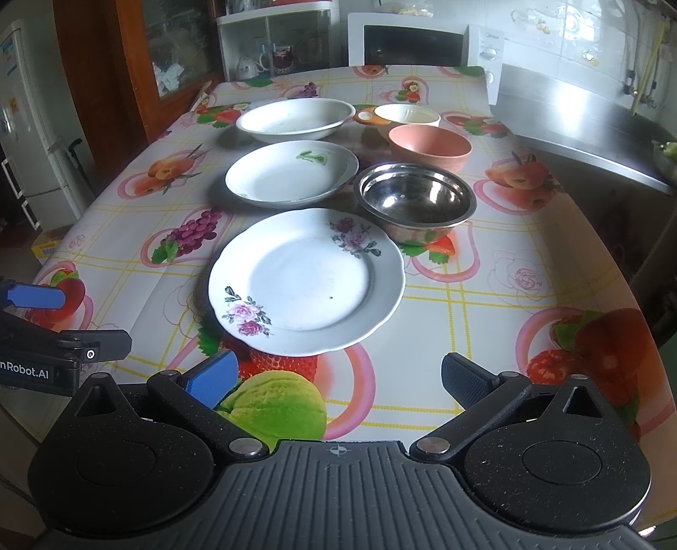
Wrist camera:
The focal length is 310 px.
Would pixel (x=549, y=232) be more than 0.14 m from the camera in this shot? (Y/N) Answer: Y
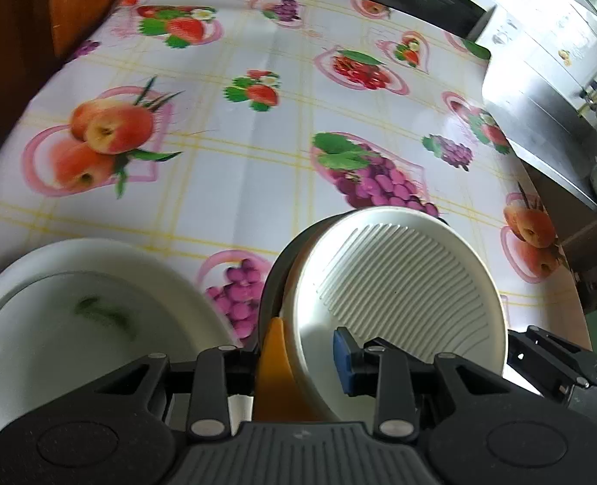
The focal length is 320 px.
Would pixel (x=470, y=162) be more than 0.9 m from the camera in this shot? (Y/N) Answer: N
